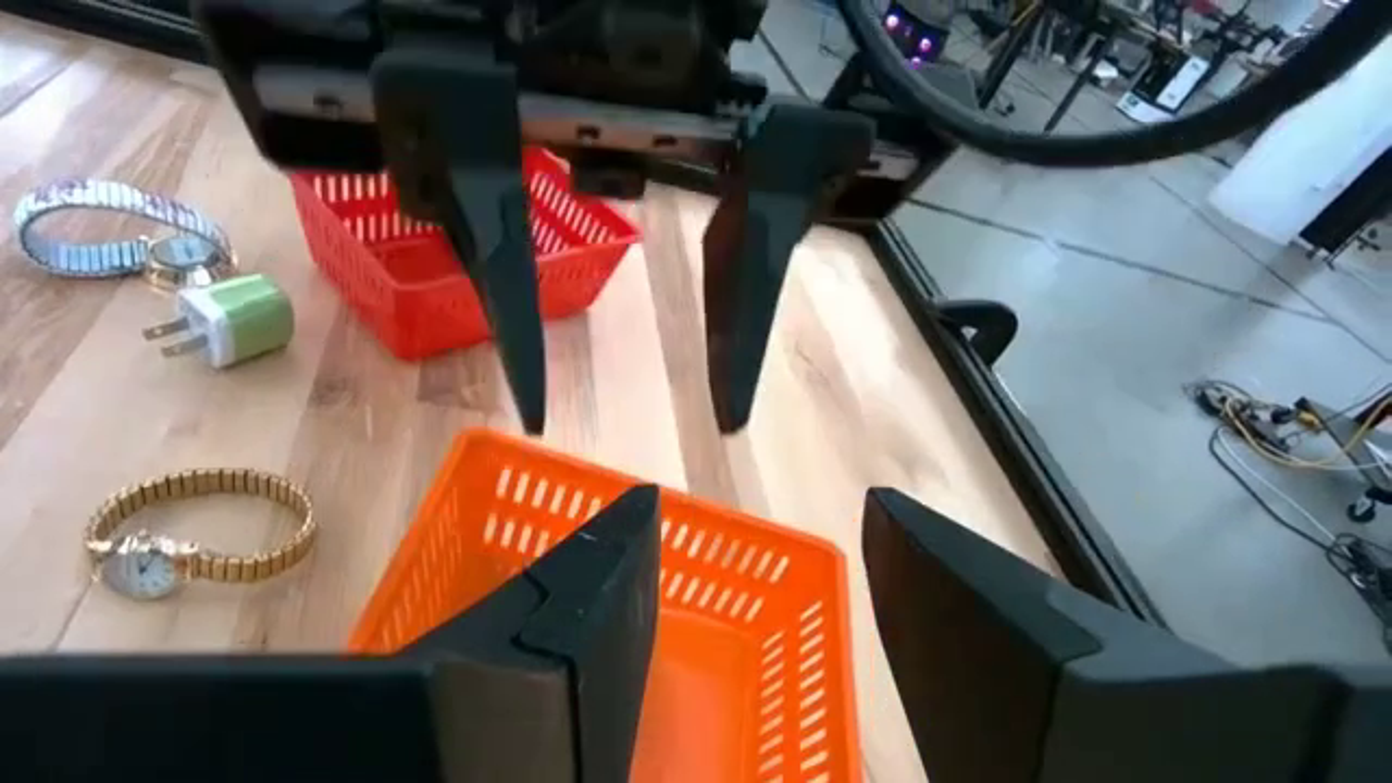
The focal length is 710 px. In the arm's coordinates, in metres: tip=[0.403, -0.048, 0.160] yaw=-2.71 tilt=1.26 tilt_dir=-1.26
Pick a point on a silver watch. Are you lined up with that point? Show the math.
Silver watch: at (98, 225)
Going straight down, the gripper lands: below the image
Error right in the image ≈ -0.241 m
Error up in the image ≈ 0.216 m
Image right, in the arm's axes = (cos(yaw), sin(yaw)) = (cos(-2.71), sin(-2.71)) = (-0.908, -0.418)
Image up, in the arm's axes = (-sin(yaw), cos(yaw)) = (0.418, -0.908)
Move = error right × image right + error up × image up = -0.241 × (-0.908, -0.418) + 0.216 × (0.418, -0.908) = (0.309, -0.095) m
New position = tip + move = (0.403, -0.048) + (0.309, -0.095) = (0.712, -0.143) m
Distance to move = √(0.309² + (-0.095)²) = 0.323 m
Lined up (within 0.02 m)? 0.323 ≥ 0.02, so no
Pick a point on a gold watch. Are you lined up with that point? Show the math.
Gold watch: at (192, 536)
Going straight down, the gripper lands: below the image
Error right in the image ≈ -0.140 m
Error up in the image ≈ 0.088 m
Image right, in the arm's axes = (cos(yaw), sin(yaw)) = (cos(-2.71), sin(-2.71)) = (-0.908, -0.418)
Image up, in the arm's axes = (-sin(yaw), cos(yaw)) = (0.418, -0.908)
Move = error right × image right + error up × image up = -0.140 × (-0.908, -0.418) + 0.088 × (0.418, -0.908) = (0.164, -0.021) m
New position = tip + move = (0.403, -0.048) + (0.164, -0.021) = (0.567, -0.069) m
Distance to move = √(0.164² + (-0.021)²) = 0.165 m
Lined up (within 0.02 m)? 0.165 ≥ 0.02, so no
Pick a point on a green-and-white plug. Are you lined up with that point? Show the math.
Green-and-white plug: at (229, 318)
Going straight down, the gripper lands: below the image
Error right in the image ≈ -0.168 m
Error up in the image ≈ 0.175 m
Image right, in the arm's axes = (cos(yaw), sin(yaw)) = (cos(-2.71), sin(-2.71)) = (-0.908, -0.418)
Image up, in the arm's axes = (-sin(yaw), cos(yaw)) = (0.418, -0.908)
Move = error right × image right + error up × image up = -0.168 × (-0.908, -0.418) + 0.175 × (0.418, -0.908) = (0.226, -0.089) m
New position = tip + move = (0.403, -0.048) + (0.226, -0.089) = (0.629, -0.137) m
Distance to move = √(0.226² + (-0.089)²) = 0.243 m
Lined up (within 0.02 m)? 0.243 ≥ 0.02, so no
